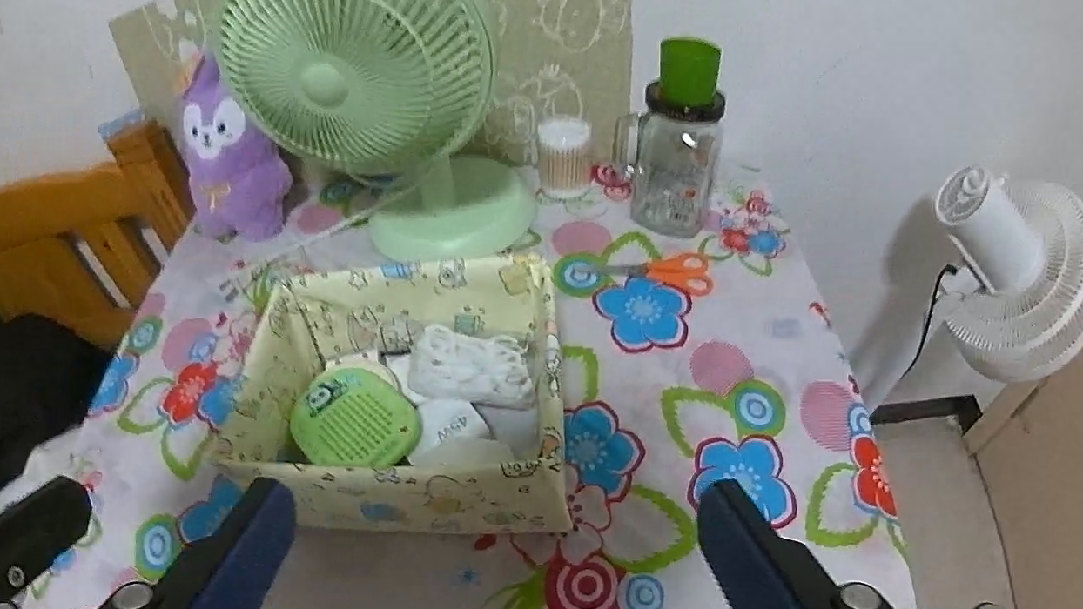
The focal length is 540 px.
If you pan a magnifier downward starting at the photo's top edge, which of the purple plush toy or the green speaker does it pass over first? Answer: the purple plush toy
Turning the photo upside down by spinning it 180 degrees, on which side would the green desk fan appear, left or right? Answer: right
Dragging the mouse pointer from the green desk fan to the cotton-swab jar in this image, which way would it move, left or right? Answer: right
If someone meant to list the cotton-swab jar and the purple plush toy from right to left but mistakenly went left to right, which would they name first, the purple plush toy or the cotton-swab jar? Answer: the purple plush toy
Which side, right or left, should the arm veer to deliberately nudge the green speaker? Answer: left
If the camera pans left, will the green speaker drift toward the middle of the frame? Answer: yes
